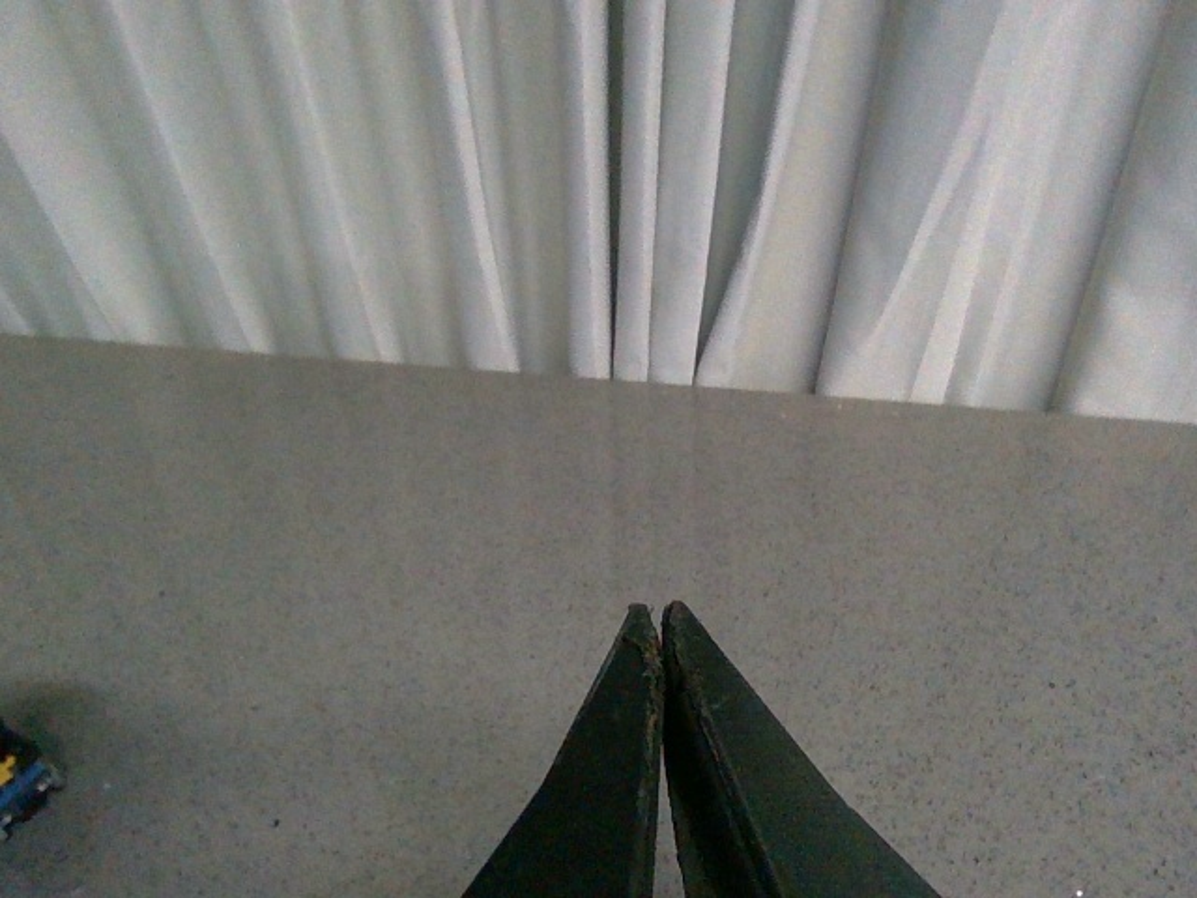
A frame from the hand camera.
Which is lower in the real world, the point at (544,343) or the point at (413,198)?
The point at (544,343)

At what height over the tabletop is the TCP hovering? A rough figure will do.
9 inches

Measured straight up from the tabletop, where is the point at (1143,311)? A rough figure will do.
4 inches

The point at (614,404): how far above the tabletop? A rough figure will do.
0 inches

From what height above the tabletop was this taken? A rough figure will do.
12 inches

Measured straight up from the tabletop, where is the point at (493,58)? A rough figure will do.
10 inches

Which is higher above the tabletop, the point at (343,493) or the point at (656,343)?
The point at (656,343)

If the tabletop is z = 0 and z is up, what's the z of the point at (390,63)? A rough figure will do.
10 inches

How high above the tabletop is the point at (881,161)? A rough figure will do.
8 inches

